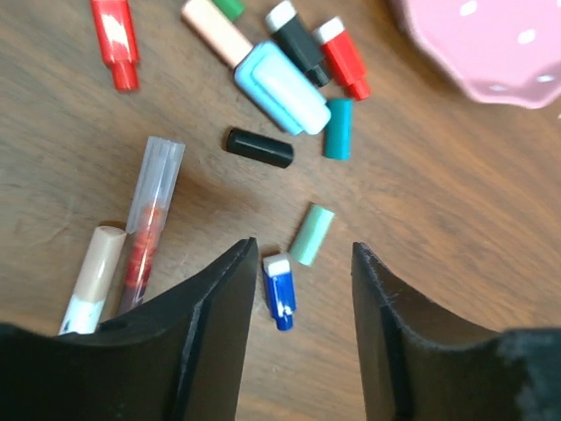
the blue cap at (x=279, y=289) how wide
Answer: Best guess: 1.6 cm.
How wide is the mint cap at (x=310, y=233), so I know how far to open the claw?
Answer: Something like 1.4 cm.
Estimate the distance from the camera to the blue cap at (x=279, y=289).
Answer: The camera is 19.4 cm from the blue cap at (x=279, y=289).
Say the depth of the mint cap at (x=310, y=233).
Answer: Approximately 19.9 cm.
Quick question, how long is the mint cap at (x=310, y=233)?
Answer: Around 3.1 cm long.
